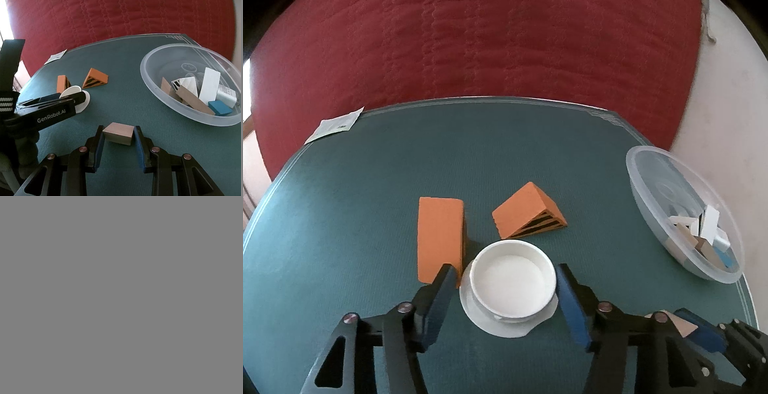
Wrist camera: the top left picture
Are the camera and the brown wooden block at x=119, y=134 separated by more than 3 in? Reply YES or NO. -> YES.
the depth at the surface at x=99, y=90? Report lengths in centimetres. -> About 20.9 cm.
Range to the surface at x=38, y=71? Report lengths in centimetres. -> About 44.3 cm.
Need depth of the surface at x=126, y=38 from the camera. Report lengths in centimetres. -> About 42.5 cm.
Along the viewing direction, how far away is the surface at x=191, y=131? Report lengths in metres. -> About 0.116 m.
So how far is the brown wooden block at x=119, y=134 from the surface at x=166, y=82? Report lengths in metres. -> About 0.093 m.
